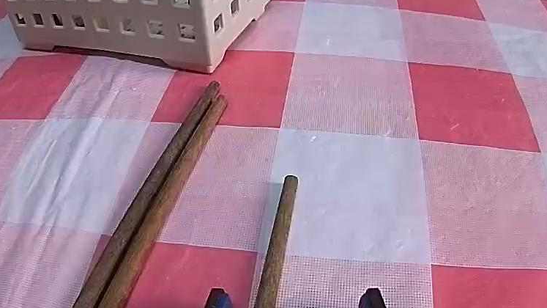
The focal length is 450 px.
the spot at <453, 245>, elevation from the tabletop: 0mm
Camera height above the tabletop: 124mm
